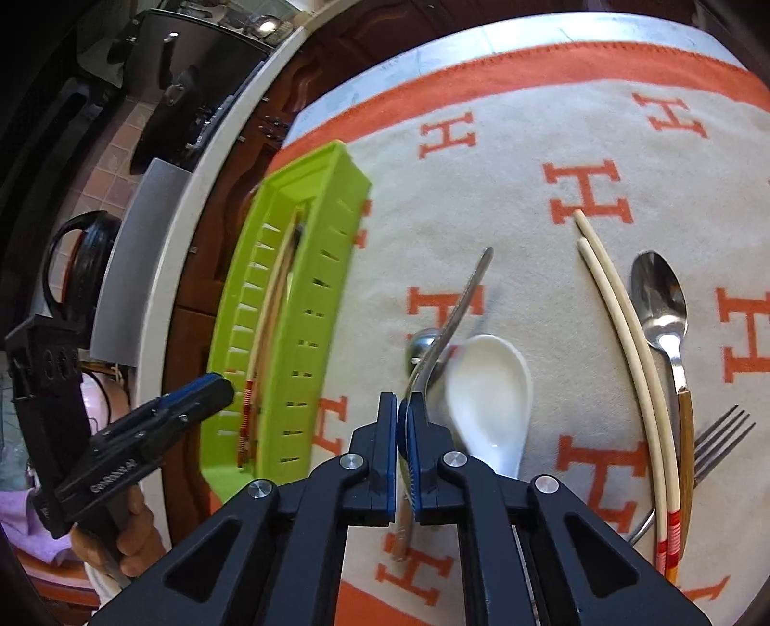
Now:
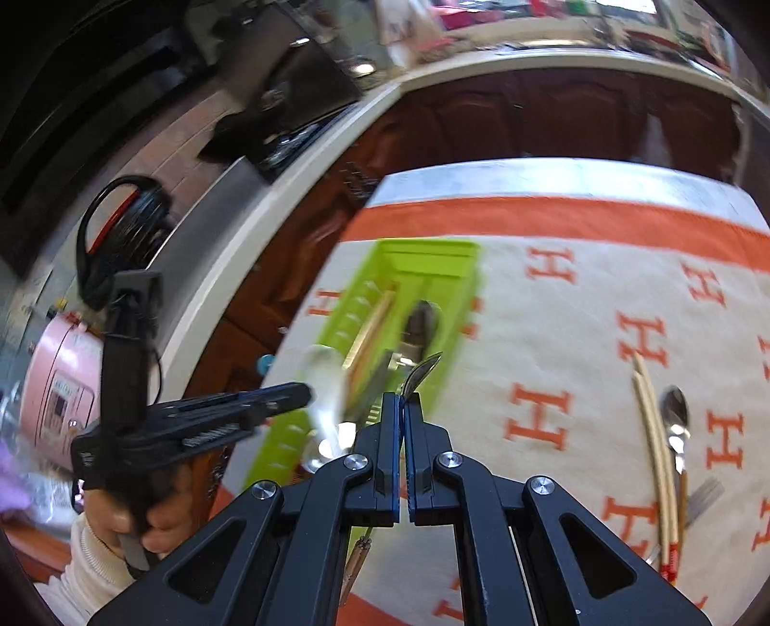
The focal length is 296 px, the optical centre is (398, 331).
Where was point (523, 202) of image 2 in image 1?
[417, 85]
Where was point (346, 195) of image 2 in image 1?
[272, 148]
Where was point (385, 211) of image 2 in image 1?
[291, 148]
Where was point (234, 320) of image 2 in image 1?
[188, 306]
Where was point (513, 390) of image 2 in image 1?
[409, 297]
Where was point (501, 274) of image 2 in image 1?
[391, 166]
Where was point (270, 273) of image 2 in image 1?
[211, 249]
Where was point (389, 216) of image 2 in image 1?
[293, 152]
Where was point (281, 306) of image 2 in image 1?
hidden
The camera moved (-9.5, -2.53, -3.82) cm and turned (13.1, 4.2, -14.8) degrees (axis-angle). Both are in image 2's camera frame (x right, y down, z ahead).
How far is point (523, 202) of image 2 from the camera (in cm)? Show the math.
Match in image 1: (417, 85)
Lens distortion: too large to triangulate
Depth ≈ 31.2 cm
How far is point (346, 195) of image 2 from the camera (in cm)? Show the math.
Match in image 1: (272, 148)
Lens distortion: too large to triangulate
Depth ≈ 57.6 cm
